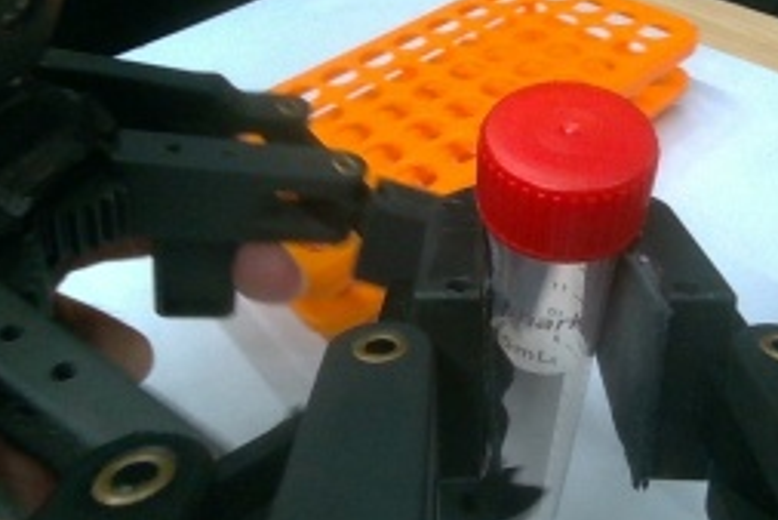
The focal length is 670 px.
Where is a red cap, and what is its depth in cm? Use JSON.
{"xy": [567, 152], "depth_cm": 7.7}
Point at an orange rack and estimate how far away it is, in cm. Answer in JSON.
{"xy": [401, 96], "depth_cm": 31.1}
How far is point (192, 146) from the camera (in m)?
0.12
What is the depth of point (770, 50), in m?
0.44
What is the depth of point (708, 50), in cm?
41.0
